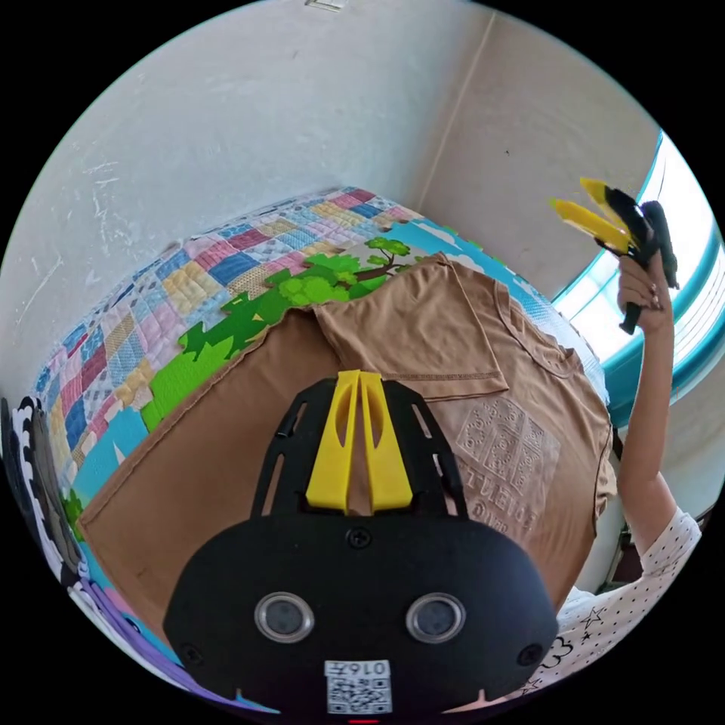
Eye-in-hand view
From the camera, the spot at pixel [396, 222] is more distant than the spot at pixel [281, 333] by 21.4 centimetres.
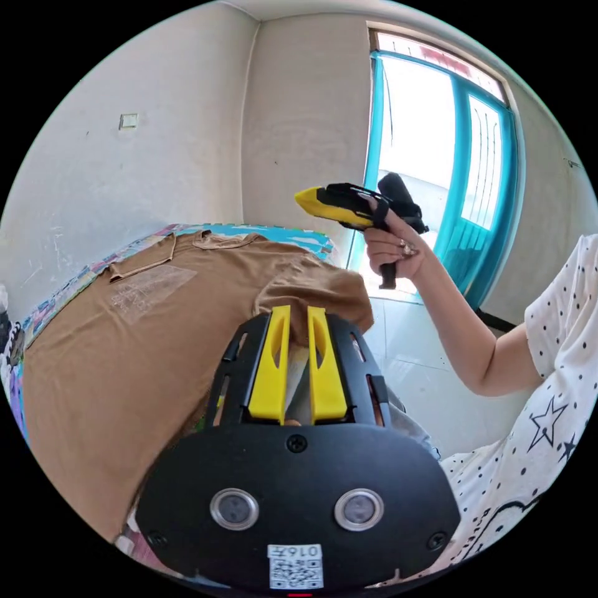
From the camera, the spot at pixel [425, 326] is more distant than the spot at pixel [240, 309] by 108.0 centimetres.
